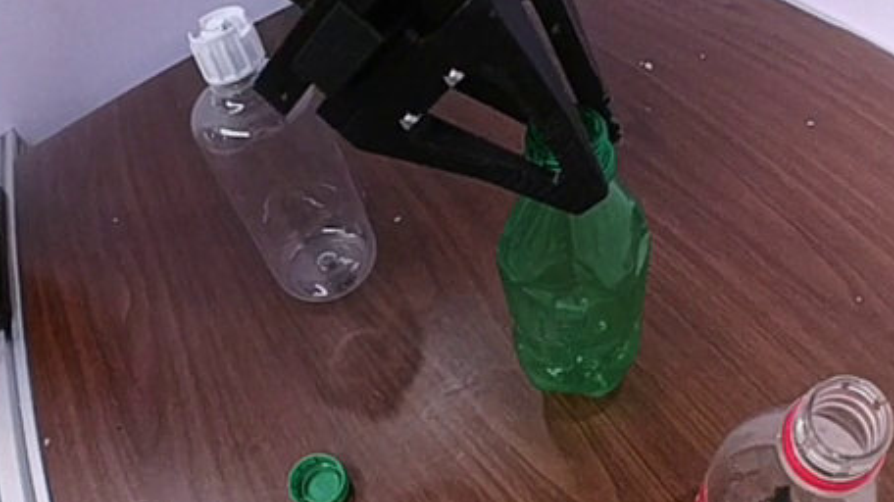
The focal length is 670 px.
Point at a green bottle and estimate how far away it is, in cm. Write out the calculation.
Location: (573, 269)
Edge pixels: (501, 243), (649, 261)
Span in pixels = √((649 − 501)² + (261 − 243)²) = 149 px
True span ≈ 5.8 cm
Distance = focal length × true span / span in pixels = 670 × 5.8 / 149 = 26.1 cm
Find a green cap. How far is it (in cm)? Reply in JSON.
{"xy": [316, 477], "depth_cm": 32.0}
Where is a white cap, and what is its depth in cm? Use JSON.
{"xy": [230, 53], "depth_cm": 29.9}
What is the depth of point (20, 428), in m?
0.37
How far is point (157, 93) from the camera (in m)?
0.63
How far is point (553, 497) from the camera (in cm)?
29.6
